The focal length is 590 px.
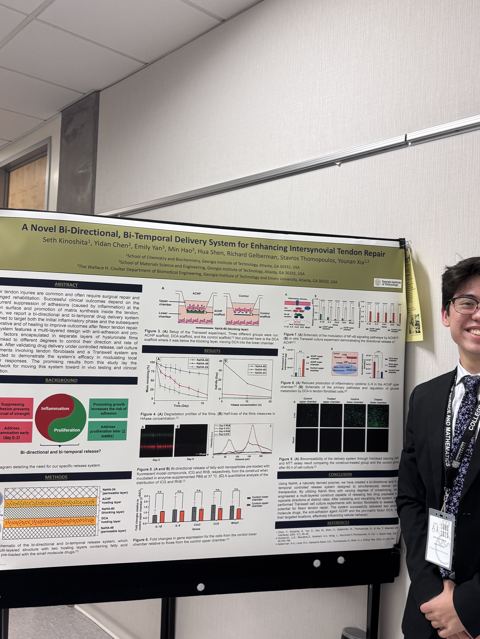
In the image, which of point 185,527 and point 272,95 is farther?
point 272,95

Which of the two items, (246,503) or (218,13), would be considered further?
(218,13)

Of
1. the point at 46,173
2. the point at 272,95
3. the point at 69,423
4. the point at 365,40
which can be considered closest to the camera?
the point at 69,423

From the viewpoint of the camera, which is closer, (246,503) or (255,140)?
(246,503)

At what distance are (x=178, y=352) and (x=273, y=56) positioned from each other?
145 centimetres

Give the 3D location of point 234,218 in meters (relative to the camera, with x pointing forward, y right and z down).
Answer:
(2.70, -0.02, -0.46)

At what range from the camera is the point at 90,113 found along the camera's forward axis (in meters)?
3.74

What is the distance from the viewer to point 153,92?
325cm

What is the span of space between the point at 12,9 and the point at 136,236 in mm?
1706

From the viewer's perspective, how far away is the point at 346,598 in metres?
2.11

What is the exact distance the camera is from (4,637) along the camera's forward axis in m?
1.77

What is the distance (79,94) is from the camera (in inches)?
149

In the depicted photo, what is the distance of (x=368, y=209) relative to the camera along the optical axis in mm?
2121

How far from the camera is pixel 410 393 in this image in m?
2.01

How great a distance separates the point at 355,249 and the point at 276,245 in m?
0.27

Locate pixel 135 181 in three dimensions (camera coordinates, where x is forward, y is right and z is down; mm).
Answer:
(3367, -595, -791)

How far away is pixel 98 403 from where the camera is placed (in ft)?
5.91

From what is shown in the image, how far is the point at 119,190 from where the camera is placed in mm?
3498

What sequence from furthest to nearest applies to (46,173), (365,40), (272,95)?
(46,173) → (272,95) → (365,40)

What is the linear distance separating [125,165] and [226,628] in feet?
8.22

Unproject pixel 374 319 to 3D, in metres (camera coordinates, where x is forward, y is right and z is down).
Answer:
(1.98, 0.46, 0.00)

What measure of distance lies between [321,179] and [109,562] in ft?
5.11

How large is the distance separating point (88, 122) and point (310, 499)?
2.88 meters
